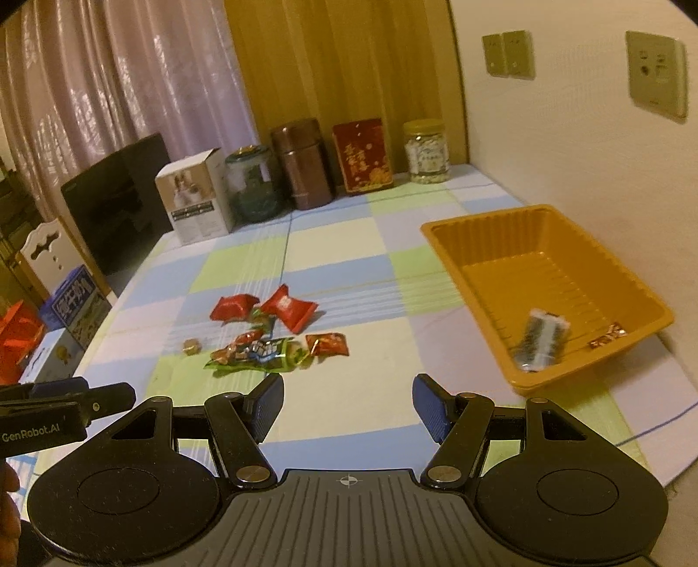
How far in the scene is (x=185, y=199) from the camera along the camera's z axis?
0.63m

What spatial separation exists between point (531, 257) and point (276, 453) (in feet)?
1.36

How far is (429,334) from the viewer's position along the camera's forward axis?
1.161 ft

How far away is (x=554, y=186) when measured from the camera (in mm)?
431

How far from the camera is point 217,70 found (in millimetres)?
1161

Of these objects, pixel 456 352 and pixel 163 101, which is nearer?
pixel 456 352

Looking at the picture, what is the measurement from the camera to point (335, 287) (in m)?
0.46

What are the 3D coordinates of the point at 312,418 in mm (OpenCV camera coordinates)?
(-33, 112, 300)

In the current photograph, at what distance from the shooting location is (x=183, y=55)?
3.573ft

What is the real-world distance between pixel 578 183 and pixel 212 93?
155.9cm

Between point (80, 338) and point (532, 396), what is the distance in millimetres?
1108

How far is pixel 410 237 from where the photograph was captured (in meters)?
0.52

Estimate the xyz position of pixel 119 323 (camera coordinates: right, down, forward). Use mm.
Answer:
(-426, 41, 505)

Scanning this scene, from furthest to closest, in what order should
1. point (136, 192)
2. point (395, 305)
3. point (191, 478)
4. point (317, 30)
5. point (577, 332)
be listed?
point (136, 192) → point (317, 30) → point (395, 305) → point (577, 332) → point (191, 478)

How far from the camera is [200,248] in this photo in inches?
26.26

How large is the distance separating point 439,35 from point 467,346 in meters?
0.70

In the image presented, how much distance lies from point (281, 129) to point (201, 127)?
3.498ft

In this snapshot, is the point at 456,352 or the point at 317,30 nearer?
the point at 456,352

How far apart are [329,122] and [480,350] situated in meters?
0.61

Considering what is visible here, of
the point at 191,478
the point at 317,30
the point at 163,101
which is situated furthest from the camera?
the point at 163,101

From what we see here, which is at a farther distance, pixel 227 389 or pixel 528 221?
pixel 528 221

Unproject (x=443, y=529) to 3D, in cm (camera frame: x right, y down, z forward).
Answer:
(1.5, 3.6, 4.1)

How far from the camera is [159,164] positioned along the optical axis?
89.6 cm
